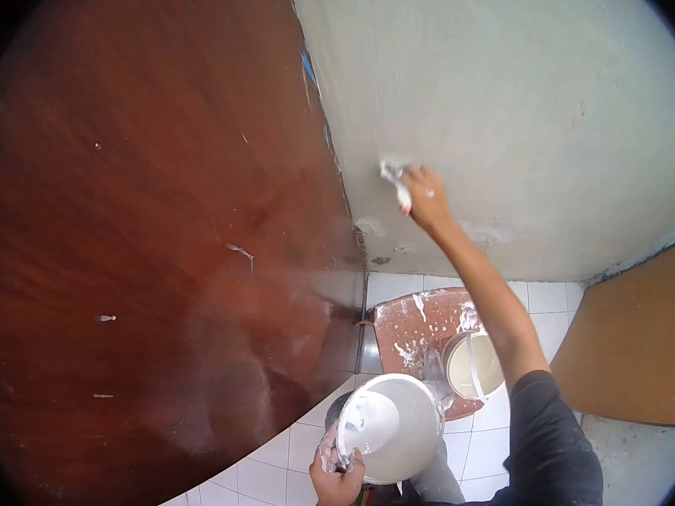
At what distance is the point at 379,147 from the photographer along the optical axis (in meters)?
0.47

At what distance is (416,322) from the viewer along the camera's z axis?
783mm

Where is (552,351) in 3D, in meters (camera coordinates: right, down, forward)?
(1.159, 0.521, 0.962)

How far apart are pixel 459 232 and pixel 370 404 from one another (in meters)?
0.36

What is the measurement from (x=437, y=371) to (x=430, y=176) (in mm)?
604

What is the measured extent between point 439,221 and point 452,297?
450 mm

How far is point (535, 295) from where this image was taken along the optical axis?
1101 millimetres

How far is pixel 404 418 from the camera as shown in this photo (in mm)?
404

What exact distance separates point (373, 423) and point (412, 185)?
0.45 m

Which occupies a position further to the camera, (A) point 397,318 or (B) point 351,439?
(A) point 397,318

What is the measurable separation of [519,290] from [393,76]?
50.34 inches

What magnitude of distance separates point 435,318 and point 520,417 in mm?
607

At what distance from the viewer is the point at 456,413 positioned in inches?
25.31

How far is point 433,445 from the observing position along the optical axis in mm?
315

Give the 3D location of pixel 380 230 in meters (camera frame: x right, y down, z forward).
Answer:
(0.140, -0.073, 0.845)

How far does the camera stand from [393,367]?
0.76 meters

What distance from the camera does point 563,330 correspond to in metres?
0.98

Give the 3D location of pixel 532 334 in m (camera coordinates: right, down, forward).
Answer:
(0.273, 0.111, 0.274)

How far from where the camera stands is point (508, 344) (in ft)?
0.95
